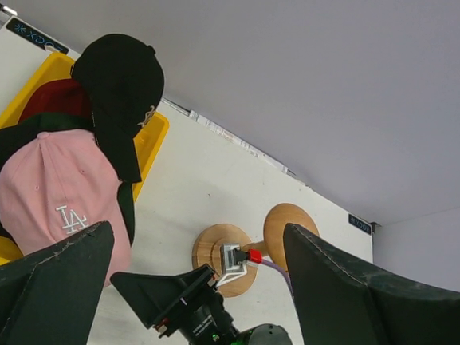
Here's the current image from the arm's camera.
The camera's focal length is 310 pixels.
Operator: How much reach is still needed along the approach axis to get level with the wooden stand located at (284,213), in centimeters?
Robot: 21.4 centimeters
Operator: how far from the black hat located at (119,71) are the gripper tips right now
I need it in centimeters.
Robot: 38.8 centimeters
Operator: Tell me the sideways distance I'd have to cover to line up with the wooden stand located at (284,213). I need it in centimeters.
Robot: right by 12.5 centimeters
